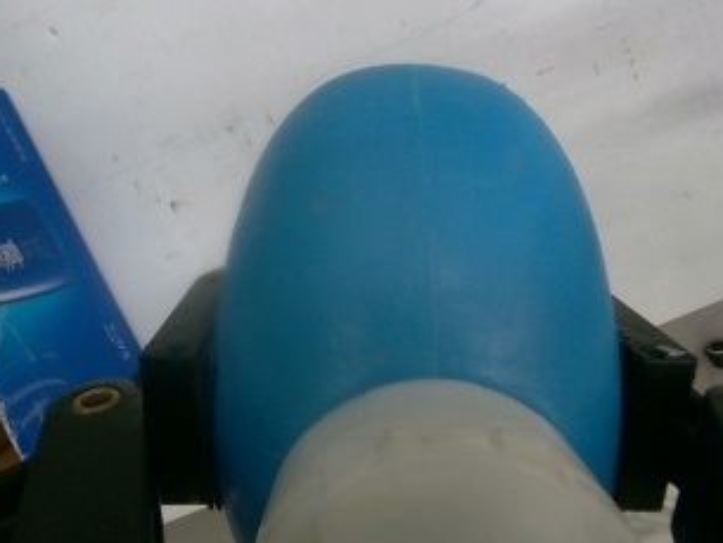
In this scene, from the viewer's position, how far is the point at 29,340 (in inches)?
11.75

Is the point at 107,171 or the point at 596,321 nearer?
the point at 596,321

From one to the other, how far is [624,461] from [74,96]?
1.414 ft

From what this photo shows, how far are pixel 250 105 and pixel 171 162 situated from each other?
7.7 cm

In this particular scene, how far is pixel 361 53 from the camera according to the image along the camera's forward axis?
390 mm

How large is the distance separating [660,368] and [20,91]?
0.46m

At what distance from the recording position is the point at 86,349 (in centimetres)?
35.0

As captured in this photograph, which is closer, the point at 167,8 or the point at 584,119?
the point at 167,8

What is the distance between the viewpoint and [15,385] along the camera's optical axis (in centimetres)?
27.4

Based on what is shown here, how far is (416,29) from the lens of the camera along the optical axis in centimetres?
39.0

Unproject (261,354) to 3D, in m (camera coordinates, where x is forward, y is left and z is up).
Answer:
(0.073, 0.014, -0.012)

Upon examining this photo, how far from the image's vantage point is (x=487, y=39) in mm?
395

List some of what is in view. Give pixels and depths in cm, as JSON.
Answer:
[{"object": "bottle", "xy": [416, 245], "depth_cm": 7.3}]

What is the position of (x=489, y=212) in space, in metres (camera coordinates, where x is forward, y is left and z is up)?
(0.076, -0.019, 0.009)

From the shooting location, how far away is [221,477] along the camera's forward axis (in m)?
0.08

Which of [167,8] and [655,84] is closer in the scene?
[167,8]

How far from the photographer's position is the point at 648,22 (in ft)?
1.31

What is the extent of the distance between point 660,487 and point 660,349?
0.02 m
